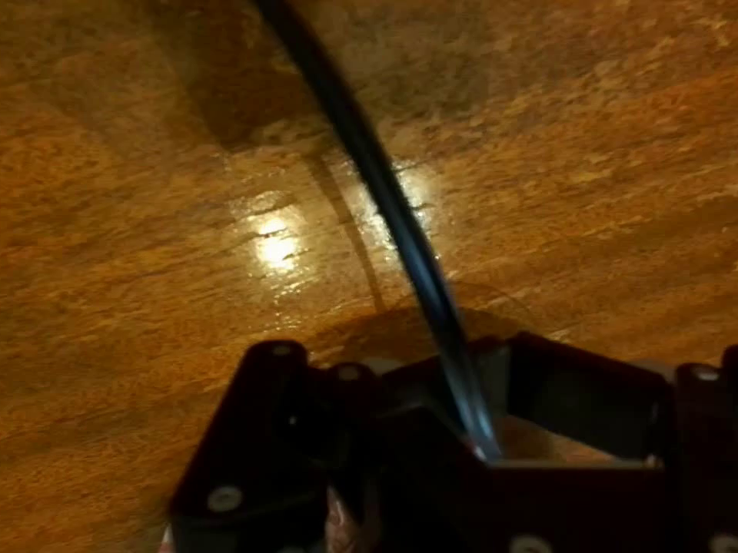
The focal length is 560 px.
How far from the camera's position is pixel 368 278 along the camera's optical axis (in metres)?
0.236

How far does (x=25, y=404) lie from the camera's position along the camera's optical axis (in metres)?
0.231

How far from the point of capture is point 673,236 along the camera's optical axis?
26.0 cm

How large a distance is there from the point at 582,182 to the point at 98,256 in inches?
7.61

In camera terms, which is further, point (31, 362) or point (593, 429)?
point (31, 362)

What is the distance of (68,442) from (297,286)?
0.120 metres

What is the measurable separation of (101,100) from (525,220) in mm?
165

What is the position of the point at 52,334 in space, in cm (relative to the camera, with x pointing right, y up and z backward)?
(-12.0, -2.2, -21.9)

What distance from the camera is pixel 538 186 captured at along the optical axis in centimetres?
23.3

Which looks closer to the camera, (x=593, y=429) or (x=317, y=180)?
(x=593, y=429)

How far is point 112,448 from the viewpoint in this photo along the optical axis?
249 mm

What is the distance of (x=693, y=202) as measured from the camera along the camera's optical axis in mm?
254

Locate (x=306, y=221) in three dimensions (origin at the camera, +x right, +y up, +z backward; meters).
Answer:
(-0.024, 0.021, -0.219)

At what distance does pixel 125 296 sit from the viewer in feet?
0.715

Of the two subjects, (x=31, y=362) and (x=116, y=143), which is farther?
(x=31, y=362)

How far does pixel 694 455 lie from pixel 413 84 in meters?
0.156

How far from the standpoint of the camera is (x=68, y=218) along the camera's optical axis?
0.200 meters
